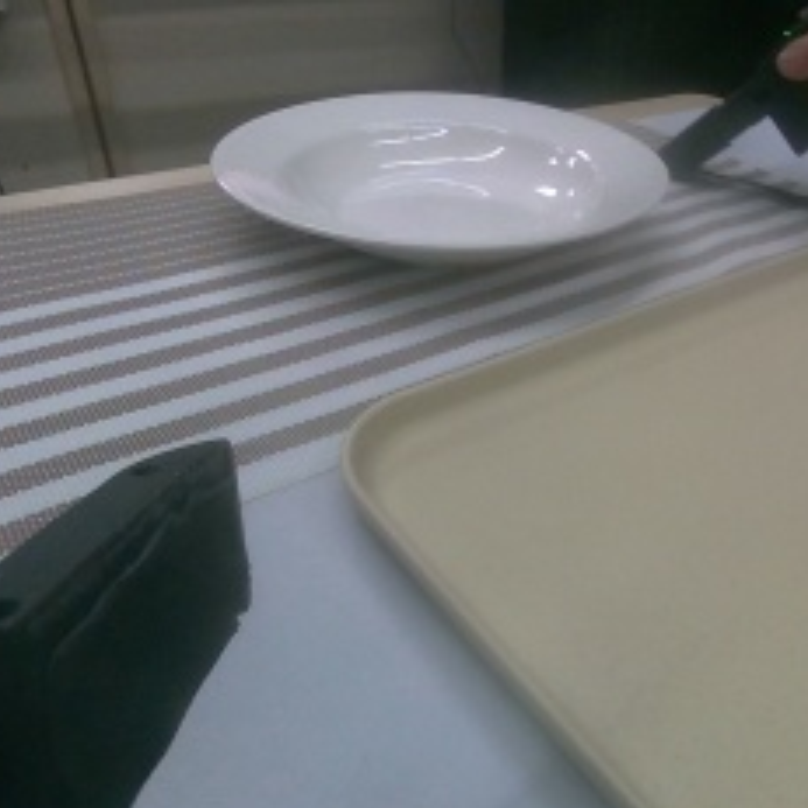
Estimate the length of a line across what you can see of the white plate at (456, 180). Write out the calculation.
Real size: about 20.5 cm
Opposite edges: (218, 178), (666, 178)
Size in pixels = 666 - 218 = 448 px
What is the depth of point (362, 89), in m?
1.629
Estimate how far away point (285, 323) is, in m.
0.296
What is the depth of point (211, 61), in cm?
141.2
